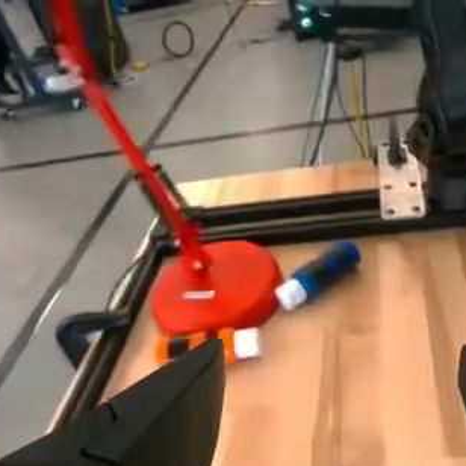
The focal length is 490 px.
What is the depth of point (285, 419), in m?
0.418
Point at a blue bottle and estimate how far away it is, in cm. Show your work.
Position in the image: (319, 274)
Opposite edges: (280, 301), (357, 248)
Size in pixels = √((357 − 280)² + (301 − 248)²) = 93 px
True size ≈ 10.3 cm
Depth = focal length × true size / size in pixels = 490 × 10.3 / 93 = 54.3 cm
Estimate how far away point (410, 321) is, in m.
0.473
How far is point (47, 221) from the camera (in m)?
2.473
